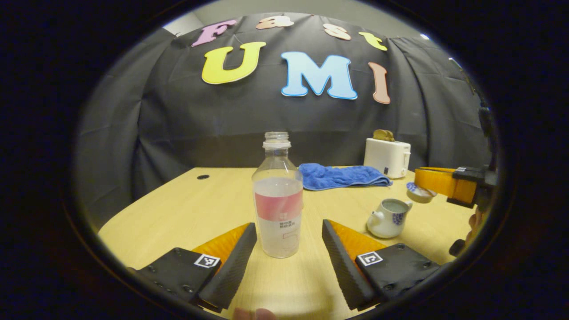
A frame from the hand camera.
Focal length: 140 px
**Hey, how wide's the bottle at (x=277, y=177)?**
5.5 centimeters

**Do you think the bottle at (x=277, y=177) or the blue towel at (x=322, y=178) is closer to the camera?**
The bottle

